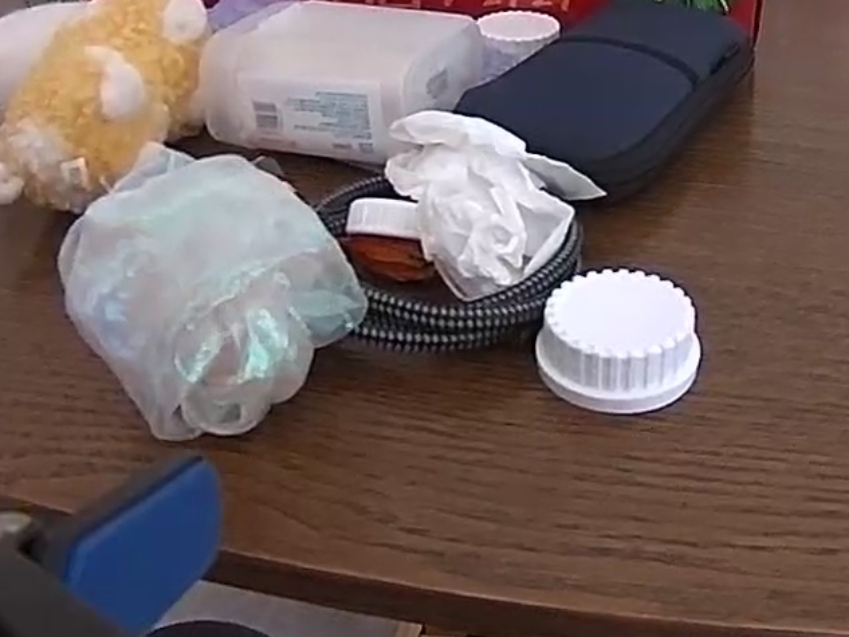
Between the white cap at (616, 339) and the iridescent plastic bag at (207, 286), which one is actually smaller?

the white cap

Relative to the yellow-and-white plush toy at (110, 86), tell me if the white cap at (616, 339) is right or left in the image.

right

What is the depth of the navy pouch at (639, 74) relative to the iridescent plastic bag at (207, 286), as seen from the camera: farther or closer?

farther

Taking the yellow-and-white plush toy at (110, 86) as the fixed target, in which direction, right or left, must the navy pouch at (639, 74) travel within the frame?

left

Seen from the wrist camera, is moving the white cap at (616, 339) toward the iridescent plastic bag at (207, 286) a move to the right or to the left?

left

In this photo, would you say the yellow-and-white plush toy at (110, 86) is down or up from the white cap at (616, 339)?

up

